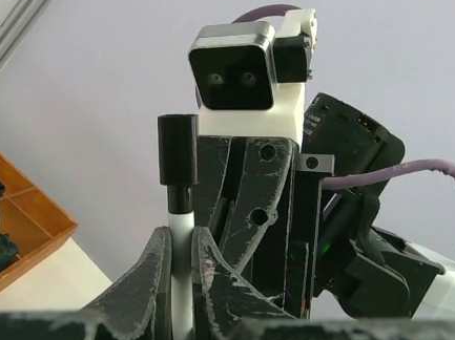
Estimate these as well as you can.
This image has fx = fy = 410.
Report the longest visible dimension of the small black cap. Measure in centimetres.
Tip to tip, the small black cap measures about 2 cm.

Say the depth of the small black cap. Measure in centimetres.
From the look of it, the small black cap is 13 cm from the camera.

